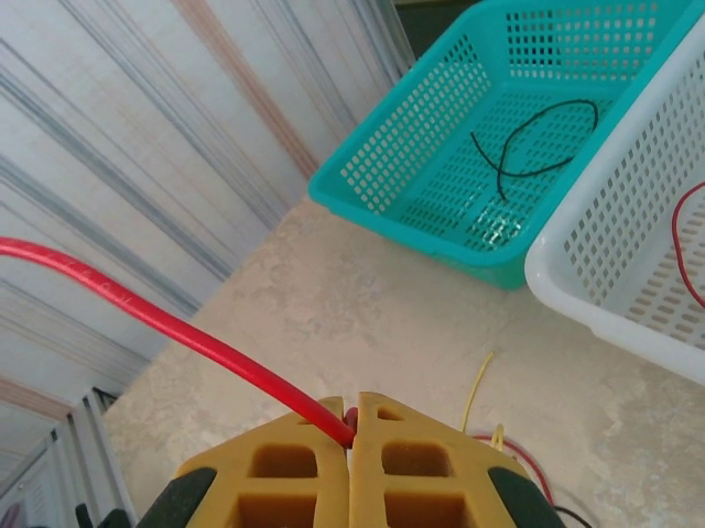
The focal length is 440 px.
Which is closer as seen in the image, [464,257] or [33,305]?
[464,257]

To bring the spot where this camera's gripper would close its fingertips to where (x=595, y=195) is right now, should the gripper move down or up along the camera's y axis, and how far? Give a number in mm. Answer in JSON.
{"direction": "up", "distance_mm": 82}

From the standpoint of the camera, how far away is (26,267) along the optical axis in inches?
20.96

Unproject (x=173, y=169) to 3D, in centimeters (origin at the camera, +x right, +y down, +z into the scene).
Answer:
(-24.6, -12.8, 60.3)

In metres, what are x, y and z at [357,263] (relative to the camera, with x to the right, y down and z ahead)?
(0.009, 0.003, 0.527)

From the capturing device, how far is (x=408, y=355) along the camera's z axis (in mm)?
420

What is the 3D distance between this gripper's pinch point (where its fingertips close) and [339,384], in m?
0.354

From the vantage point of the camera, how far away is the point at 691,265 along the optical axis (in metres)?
0.338

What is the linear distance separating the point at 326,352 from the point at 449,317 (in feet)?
0.453

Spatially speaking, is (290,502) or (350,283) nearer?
(290,502)

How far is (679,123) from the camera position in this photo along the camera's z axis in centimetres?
35.2

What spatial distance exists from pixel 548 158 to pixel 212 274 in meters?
0.508

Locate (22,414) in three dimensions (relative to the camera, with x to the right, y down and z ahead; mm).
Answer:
(-447, 209, 587)

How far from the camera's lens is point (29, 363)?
1.872 feet

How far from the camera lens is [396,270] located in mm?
491

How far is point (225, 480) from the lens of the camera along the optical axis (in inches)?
2.41

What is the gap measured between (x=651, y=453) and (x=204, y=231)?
1.938 feet

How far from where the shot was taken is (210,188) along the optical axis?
2.117 feet

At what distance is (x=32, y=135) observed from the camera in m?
0.493

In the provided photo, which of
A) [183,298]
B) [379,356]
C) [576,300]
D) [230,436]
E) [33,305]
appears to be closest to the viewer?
[576,300]

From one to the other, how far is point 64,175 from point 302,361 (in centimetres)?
36.9

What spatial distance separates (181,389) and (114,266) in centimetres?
20.0

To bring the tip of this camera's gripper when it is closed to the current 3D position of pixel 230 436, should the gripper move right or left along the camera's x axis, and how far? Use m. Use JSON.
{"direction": "left", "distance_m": 0.128}

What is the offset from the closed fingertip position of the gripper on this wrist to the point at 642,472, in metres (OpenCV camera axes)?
(0.193, 0.106, 0.191)

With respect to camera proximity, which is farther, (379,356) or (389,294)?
(389,294)

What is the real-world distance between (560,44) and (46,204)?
644mm

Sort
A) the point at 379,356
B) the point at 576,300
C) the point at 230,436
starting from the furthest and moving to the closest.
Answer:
the point at 230,436 → the point at 379,356 → the point at 576,300
